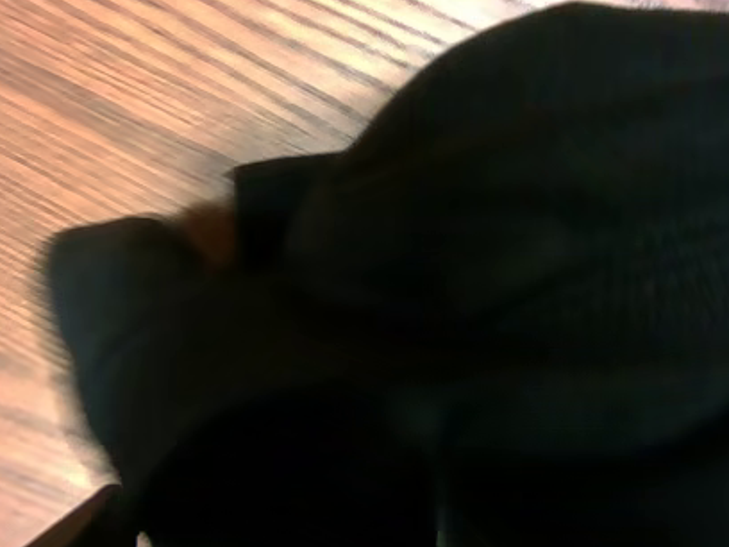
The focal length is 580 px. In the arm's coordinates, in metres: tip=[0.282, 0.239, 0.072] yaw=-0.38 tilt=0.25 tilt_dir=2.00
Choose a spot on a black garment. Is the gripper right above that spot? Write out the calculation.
Black garment: at (511, 365)
Spot straight below the gripper: (337, 361)
Gap right in the picture ≈ 0.047 m
Gap up in the picture ≈ 0.004 m
Picture right, in the arm's axes = (cos(yaw), sin(yaw)) = (cos(-0.38), sin(-0.38)) = (0.929, -0.371)
Picture up, in the arm's axes = (-sin(yaw), cos(yaw)) = (0.371, 0.929)
Move = gap right × picture right + gap up × picture up = 0.047 × (0.929, -0.371) + 0.004 × (0.371, 0.929) = (0.045, -0.014) m
New position = tip + move = (0.282, 0.239) + (0.045, -0.014) = (0.327, 0.225) m
Distance to move = √(0.045² + (-0.014)²) = 0.047 m
Lined up (within 0.02 m)? 0.047 ≥ 0.02, so no
